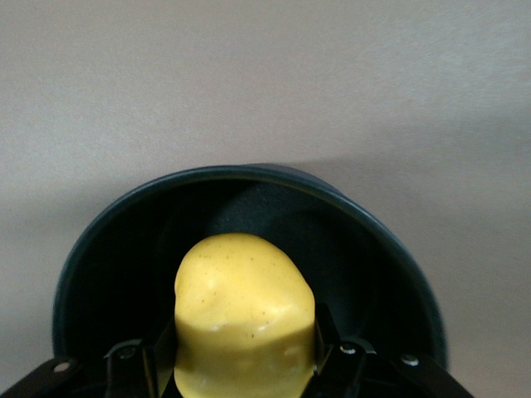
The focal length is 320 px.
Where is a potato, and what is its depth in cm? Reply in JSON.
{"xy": [245, 311], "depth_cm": 13.8}
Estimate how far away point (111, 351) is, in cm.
11.1
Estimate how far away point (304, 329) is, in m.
0.138
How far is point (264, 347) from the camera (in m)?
0.135
